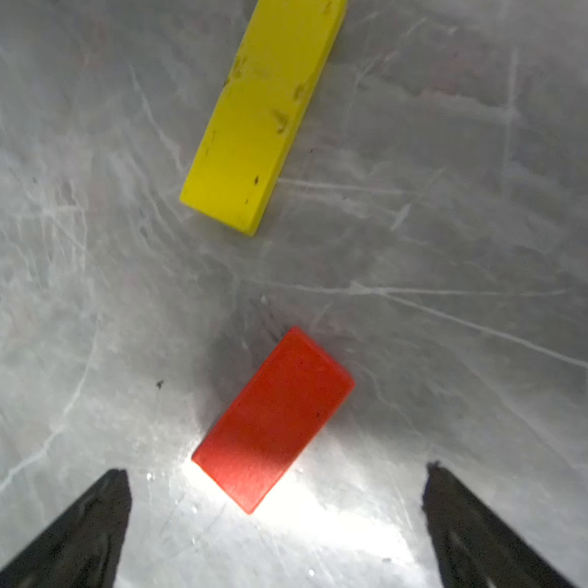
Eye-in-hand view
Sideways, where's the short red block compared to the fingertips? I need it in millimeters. 3 to the right
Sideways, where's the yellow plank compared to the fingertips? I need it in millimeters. 1 to the left
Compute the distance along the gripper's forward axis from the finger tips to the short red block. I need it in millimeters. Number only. 27
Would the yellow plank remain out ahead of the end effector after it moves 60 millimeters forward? Yes.
